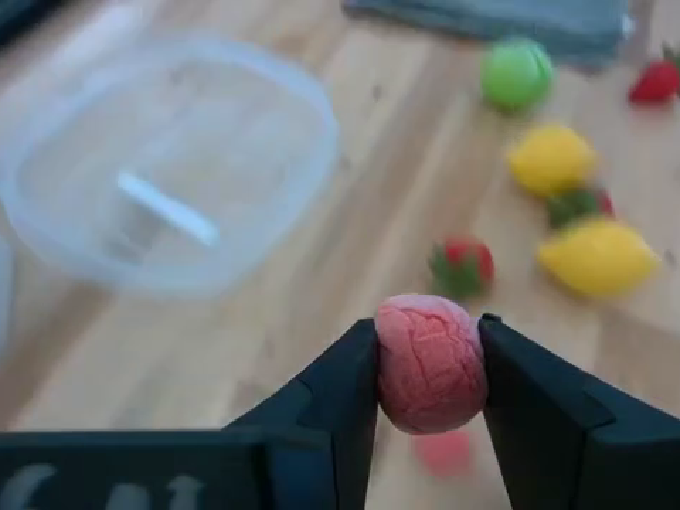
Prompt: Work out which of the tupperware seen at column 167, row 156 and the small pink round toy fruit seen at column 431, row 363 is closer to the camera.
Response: The small pink round toy fruit is closer to the camera.

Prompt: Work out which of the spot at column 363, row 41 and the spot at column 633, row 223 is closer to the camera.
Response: The spot at column 633, row 223 is closer to the camera.

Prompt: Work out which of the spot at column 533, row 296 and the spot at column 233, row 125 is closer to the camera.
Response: The spot at column 533, row 296 is closer to the camera.

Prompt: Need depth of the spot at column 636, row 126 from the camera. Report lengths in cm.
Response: Close to 31.9 cm.

